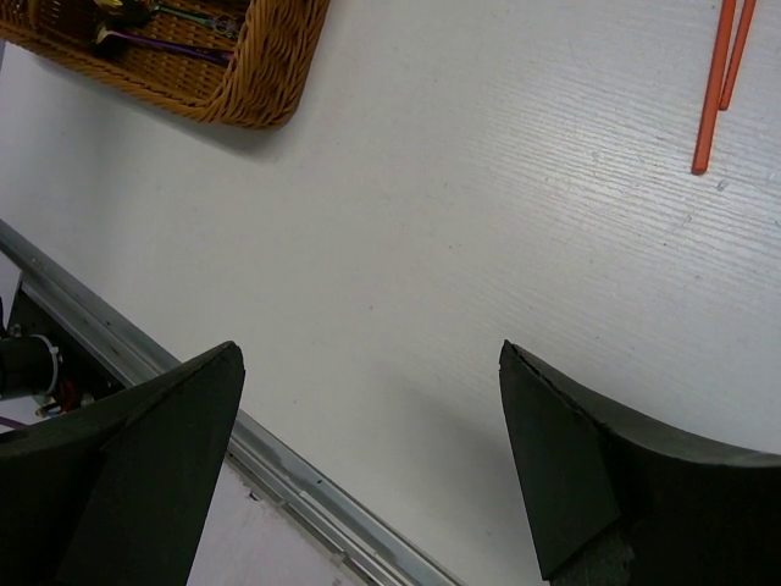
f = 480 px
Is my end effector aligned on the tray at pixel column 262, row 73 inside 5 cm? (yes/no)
no
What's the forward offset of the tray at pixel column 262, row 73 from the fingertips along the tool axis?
roughly 24.8 cm
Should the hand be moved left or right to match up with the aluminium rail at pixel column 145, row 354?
left
